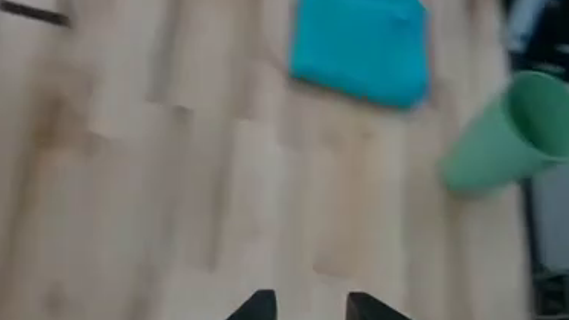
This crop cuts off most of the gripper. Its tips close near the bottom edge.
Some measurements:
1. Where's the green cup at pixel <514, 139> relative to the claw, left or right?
right
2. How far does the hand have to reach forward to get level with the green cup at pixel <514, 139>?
369 mm
